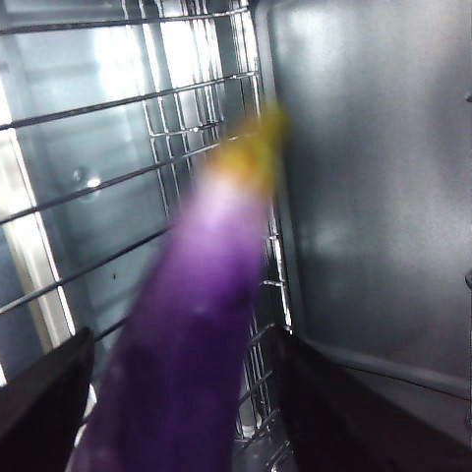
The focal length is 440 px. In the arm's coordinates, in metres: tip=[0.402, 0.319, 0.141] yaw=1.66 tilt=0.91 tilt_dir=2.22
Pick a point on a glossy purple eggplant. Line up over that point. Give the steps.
Glossy purple eggplant: pixel (188, 344)
Spot straight below the gripper: (184, 341)
Error right in the picture ≈ 0.000 m
Error up in the picture ≈ 0.000 m
Picture right, in the arm's axes = (cos(yaw), sin(yaw)) = (cos(1.66), sin(1.66)) = (-0.089, 0.996)
Picture up, in the arm's axes = (-sin(yaw), cos(yaw)) = (-0.996, -0.089)
Move = error right × picture right + error up × picture up = 0.000 × (-0.089, 0.996) + 0.000 × (-0.996, -0.089) = (0.000, 0.000) m
Goal = tip + move = (0.402, 0.319) + (0.000, 0.000) = (0.402, 0.319) m
Length of the move = √(0.000² + 0.000²) = 0.000 m
Lined up before the move (within 0.02 m)? 0.000 < 0.02, so yes
